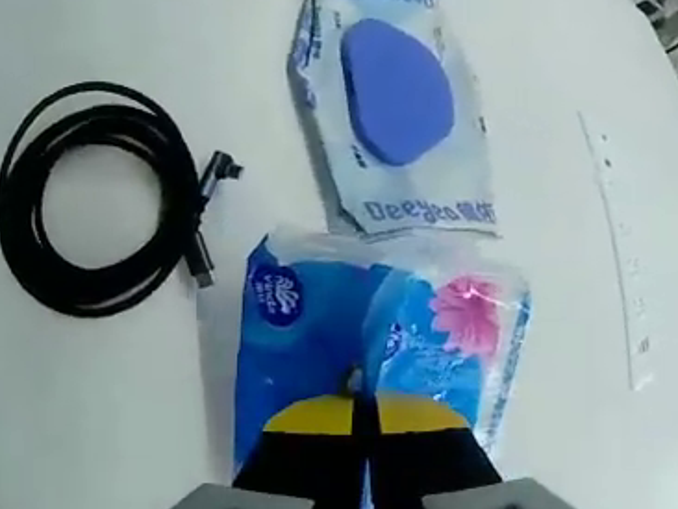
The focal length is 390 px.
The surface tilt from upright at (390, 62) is 87 degrees.
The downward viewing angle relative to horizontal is 67 degrees.
